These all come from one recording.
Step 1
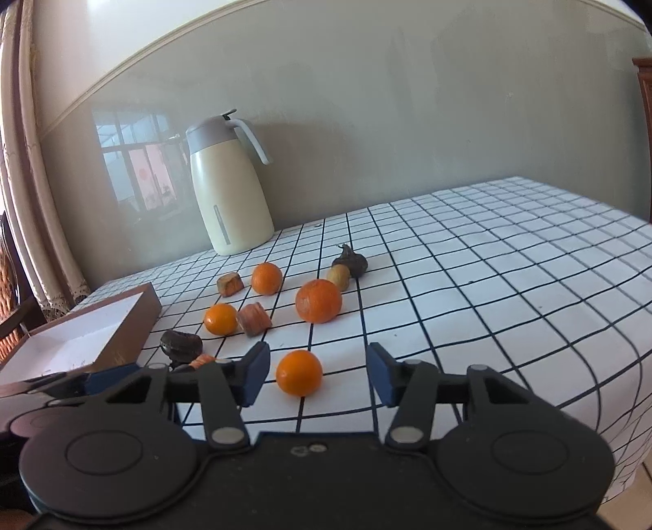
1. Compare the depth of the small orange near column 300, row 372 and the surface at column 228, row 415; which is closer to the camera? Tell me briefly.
The surface at column 228, row 415 is the nearer one.
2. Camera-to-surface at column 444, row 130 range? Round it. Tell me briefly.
About 0.55 m.
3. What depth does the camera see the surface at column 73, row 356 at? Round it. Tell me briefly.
0.33 m, roughly.
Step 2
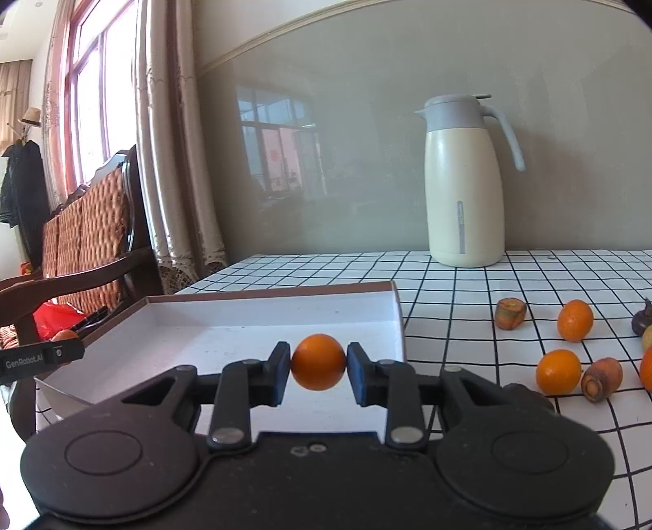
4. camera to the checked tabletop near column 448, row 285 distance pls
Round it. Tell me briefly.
Around 0.38 m.
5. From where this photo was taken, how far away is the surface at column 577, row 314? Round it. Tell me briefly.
About 0.19 m from the camera.
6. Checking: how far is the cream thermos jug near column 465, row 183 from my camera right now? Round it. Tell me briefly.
It's roughly 0.39 m from the lens.
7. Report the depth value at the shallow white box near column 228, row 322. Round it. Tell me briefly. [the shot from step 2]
Looks like 0.35 m.
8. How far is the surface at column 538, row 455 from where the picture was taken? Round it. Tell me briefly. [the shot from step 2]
That's 0.04 m.
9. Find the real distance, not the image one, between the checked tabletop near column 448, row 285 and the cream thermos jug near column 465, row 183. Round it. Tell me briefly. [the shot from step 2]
That's roughly 0.15 m.
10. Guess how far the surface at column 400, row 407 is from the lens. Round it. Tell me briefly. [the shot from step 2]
The surface at column 400, row 407 sits about 0.07 m away.
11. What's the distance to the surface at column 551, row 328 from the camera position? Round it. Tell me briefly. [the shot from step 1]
Roughly 0.17 m from the viewpoint.
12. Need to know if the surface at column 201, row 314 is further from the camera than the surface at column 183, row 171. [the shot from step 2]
no
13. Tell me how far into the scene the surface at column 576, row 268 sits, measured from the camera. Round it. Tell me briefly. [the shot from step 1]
The depth is 0.21 m.
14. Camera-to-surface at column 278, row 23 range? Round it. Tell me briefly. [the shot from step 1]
Looks like 0.48 m.
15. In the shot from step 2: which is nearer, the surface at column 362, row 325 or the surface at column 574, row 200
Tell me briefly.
The surface at column 362, row 325, I think.
